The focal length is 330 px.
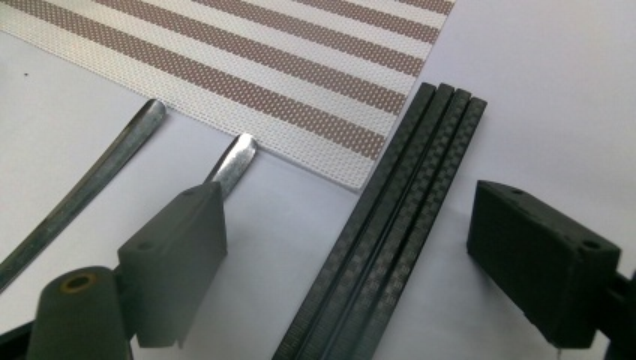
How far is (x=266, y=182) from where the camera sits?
113 millimetres

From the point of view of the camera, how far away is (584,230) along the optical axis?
0.206 feet

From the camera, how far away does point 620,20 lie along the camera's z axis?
151 mm

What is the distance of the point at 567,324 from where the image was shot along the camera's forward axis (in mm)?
61

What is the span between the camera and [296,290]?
0.10 metres

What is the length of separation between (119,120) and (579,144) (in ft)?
0.57

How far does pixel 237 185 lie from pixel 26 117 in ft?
0.31

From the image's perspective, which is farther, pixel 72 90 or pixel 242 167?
pixel 72 90

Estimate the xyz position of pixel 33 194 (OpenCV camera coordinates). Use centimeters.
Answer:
(-9.9, 0.5, 11.3)

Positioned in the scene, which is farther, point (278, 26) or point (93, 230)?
point (278, 26)

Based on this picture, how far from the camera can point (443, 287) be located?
9.5 centimetres

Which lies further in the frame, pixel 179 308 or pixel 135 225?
pixel 135 225

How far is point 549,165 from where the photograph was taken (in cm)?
11.4

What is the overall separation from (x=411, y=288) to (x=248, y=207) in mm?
57

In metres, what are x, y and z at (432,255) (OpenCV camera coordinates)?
(0.035, 0.024, 0.100)

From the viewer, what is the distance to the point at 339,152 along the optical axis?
0.12 meters

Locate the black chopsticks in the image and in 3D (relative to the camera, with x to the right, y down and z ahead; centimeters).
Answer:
(398, 218), at (2.5, 1.2, 10.1)

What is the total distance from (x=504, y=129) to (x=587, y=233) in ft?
0.23
